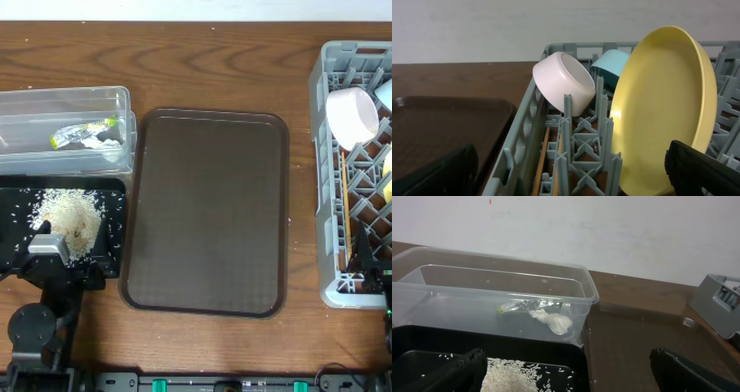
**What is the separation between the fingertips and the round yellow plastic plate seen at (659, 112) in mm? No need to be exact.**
167 mm.

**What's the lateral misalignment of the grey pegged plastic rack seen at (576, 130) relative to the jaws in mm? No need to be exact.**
Right by 12 mm.

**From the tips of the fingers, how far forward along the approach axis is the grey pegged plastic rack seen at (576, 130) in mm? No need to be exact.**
198 mm.

